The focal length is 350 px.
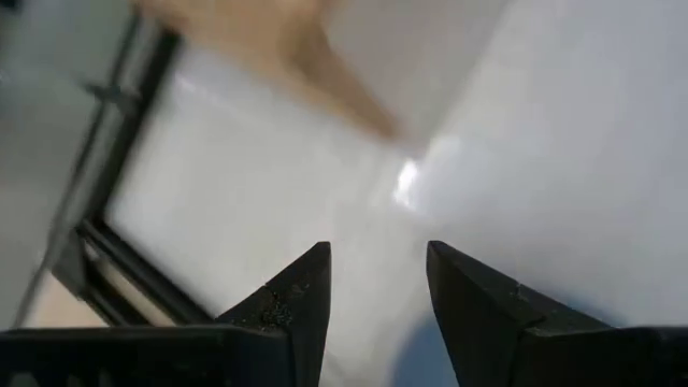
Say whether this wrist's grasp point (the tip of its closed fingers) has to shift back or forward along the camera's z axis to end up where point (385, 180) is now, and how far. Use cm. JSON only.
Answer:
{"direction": "forward", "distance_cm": 18.8}

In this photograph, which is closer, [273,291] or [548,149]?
[273,291]

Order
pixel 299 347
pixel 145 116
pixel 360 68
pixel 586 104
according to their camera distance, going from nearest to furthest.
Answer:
1. pixel 299 347
2. pixel 586 104
3. pixel 360 68
4. pixel 145 116

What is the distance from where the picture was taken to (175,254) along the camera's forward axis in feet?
1.179

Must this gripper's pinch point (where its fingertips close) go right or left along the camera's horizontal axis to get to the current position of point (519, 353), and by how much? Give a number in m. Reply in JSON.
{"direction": "right", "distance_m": 0.019}

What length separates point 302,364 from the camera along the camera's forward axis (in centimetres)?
6.8

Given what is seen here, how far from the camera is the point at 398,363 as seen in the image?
0.930ft

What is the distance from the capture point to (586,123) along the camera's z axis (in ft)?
0.823

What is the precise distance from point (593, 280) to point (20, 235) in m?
0.617

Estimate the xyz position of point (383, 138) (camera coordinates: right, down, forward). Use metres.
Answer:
(0.031, -0.050, 0.300)

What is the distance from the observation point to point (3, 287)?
43.7cm

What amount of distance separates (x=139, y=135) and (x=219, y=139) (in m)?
0.112

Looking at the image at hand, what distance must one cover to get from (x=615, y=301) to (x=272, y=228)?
27.7cm

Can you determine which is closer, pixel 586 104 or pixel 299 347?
pixel 299 347

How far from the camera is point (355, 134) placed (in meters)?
0.308

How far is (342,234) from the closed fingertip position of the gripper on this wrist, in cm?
19.7

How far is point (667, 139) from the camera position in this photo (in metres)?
0.237

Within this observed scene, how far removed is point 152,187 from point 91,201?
0.291ft

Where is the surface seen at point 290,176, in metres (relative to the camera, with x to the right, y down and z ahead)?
(-0.052, -0.018, 0.325)

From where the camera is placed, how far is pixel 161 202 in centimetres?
37.0

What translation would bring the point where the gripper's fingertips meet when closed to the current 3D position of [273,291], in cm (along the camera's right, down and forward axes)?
(-2.5, 0.1, -3.8)

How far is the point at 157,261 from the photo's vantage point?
36.7 cm

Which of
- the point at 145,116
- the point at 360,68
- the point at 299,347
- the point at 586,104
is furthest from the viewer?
the point at 145,116

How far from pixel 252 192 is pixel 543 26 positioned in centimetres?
28.2

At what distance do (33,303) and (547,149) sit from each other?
58.0 centimetres

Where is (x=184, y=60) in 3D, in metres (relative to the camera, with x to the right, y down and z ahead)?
(-0.176, -0.147, 0.375)

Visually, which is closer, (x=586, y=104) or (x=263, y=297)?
(x=263, y=297)
